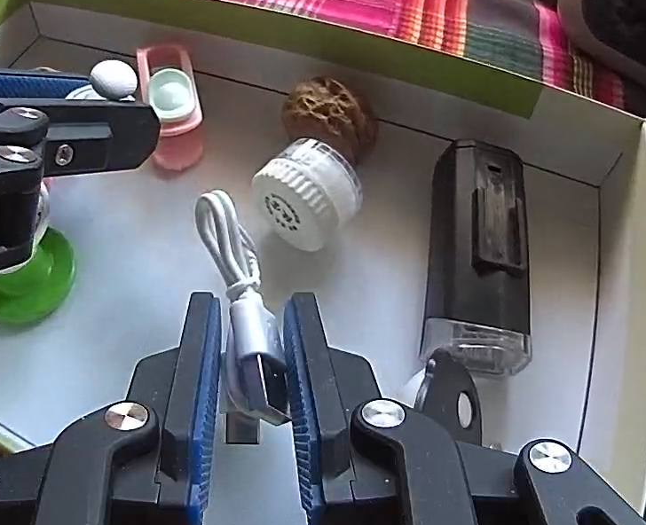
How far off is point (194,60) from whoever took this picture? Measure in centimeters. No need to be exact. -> Measured from the camera, point (194,60) is 19 centimeters away.
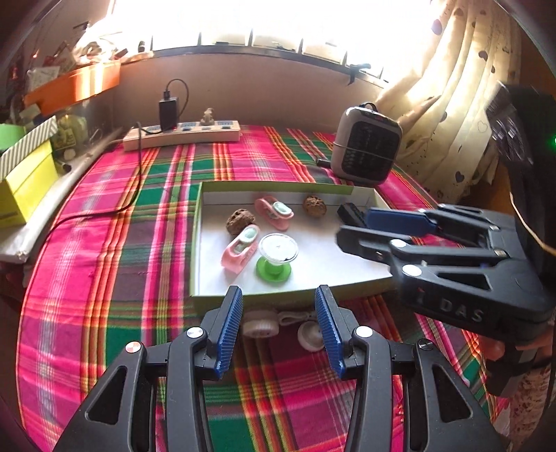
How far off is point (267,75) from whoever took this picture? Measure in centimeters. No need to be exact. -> Measured from the camera, point (267,75) is 46 centimeters away.
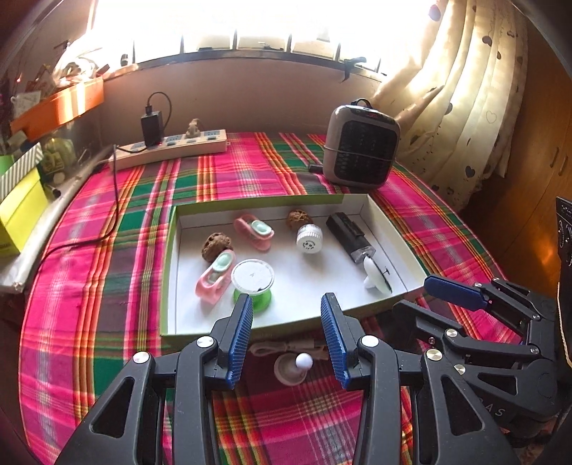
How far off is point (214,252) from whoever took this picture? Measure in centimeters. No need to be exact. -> Measured from the camera, point (214,252) is 19 centimeters away.
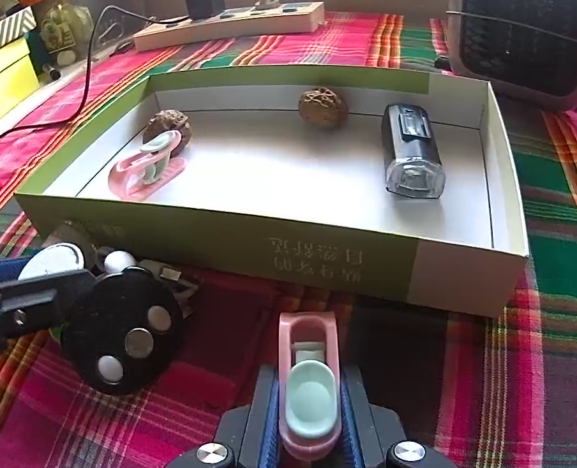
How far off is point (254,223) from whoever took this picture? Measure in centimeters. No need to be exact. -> Measured from the camera, point (254,223) is 13 centimeters away.
